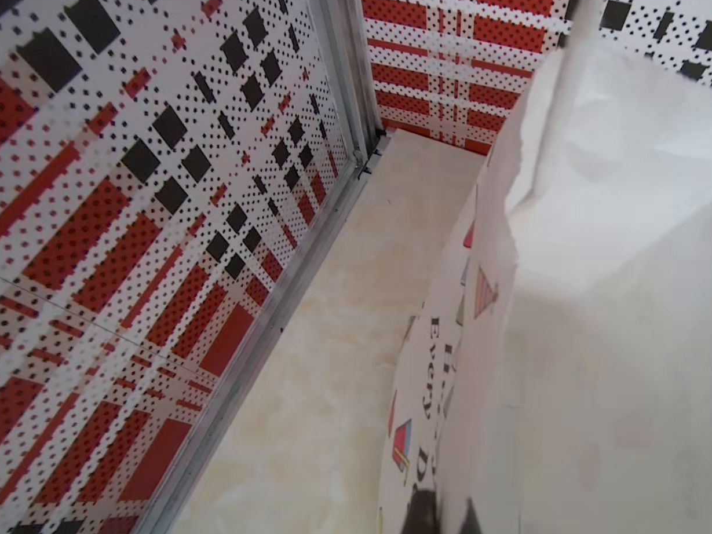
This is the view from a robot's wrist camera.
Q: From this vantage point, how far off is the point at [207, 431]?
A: About 16 inches.
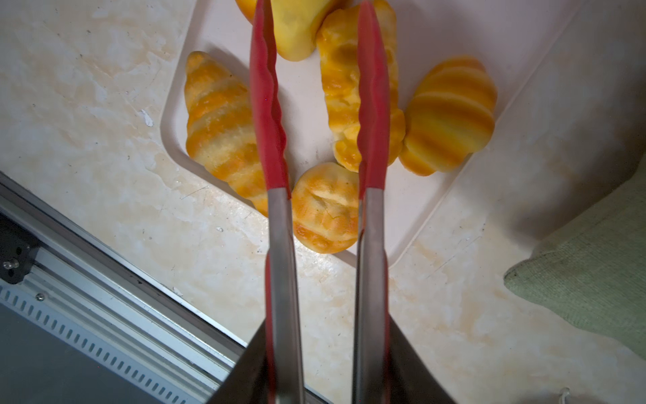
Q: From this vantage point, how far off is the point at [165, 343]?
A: About 12 inches.
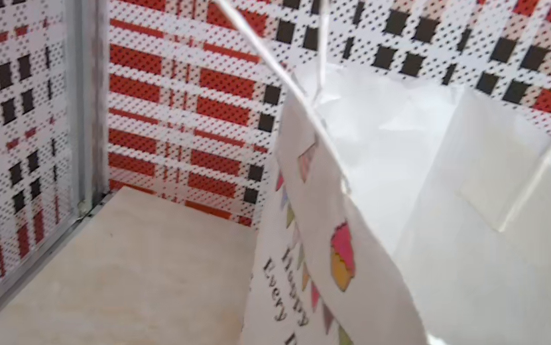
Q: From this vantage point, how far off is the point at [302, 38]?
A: About 20 inches.
